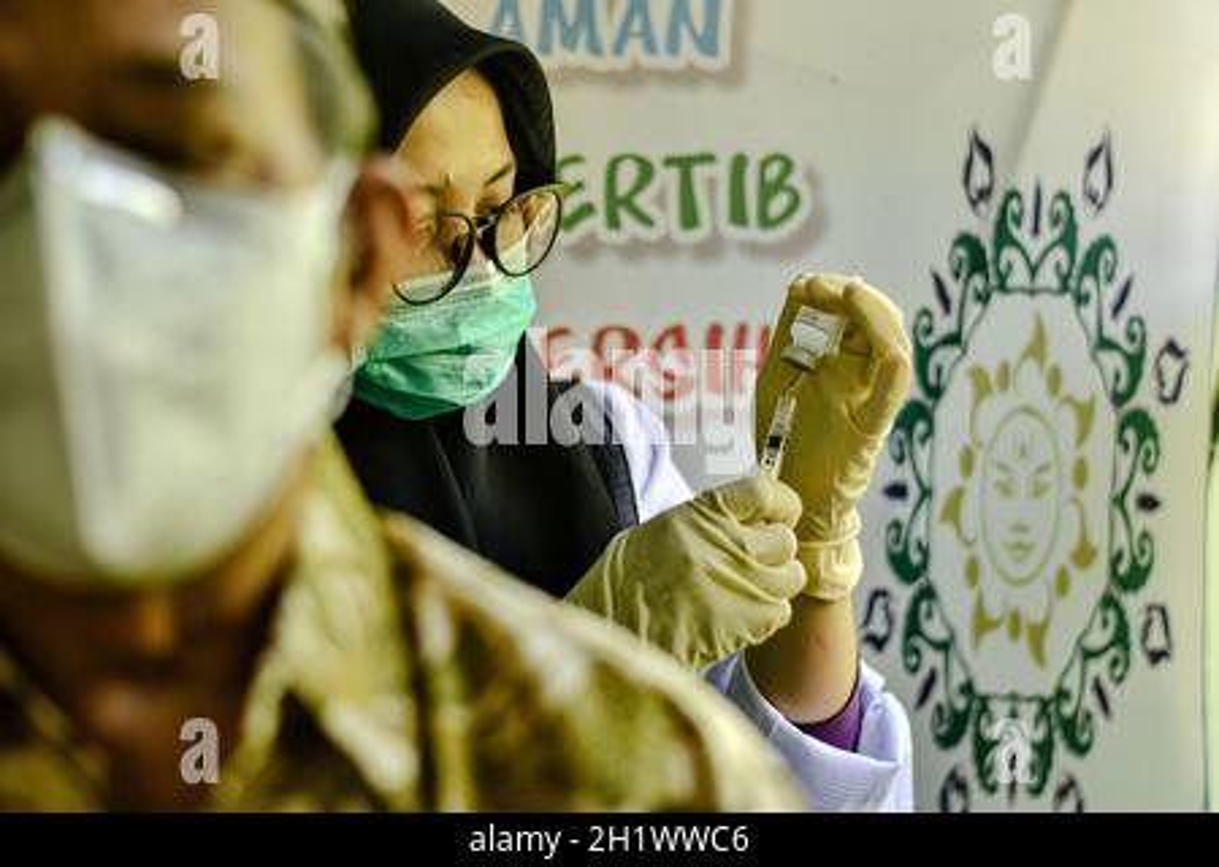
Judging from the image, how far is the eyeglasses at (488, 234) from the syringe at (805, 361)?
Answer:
Approximately 0.7 feet.
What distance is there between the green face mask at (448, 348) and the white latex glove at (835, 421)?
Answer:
The distance is about 0.8 feet.
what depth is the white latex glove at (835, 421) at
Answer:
I'd estimate 6.5 feet.
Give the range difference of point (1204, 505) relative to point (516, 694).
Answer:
Roughly 3.0 feet farther from the camera.
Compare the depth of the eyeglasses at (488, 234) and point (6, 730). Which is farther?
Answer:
the eyeglasses at (488, 234)
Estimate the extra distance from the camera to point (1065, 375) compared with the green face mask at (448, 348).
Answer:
That's about 1.3 feet.
